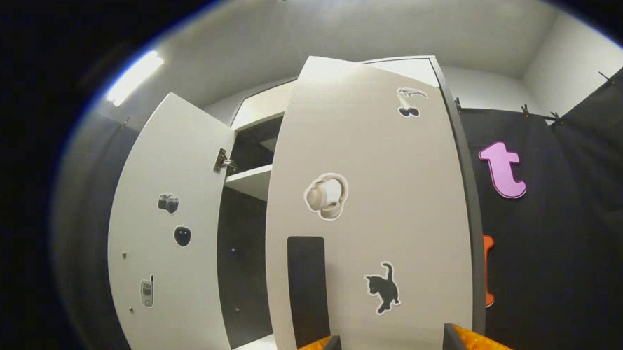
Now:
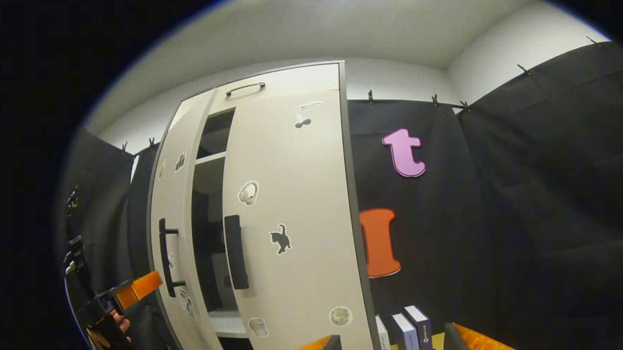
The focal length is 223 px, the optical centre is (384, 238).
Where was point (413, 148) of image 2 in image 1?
[512, 165]
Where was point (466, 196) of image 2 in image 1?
[567, 222]
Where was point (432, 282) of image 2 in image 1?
[524, 321]
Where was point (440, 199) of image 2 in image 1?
[542, 225]
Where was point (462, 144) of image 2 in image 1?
[559, 161]
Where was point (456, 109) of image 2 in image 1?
[548, 121]
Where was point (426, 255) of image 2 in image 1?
[523, 290]
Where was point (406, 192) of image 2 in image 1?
[506, 216]
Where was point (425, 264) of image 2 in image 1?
[521, 300]
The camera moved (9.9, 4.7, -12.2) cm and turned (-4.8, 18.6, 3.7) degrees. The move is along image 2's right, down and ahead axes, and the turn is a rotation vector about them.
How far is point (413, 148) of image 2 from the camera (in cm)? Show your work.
In image 1: (512, 165)
Lens distortion: too large to triangulate
Depth ≈ 100.8 cm
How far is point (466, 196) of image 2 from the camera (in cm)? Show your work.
In image 1: (567, 222)
Lens distortion: too large to triangulate
Depth ≈ 104.2 cm
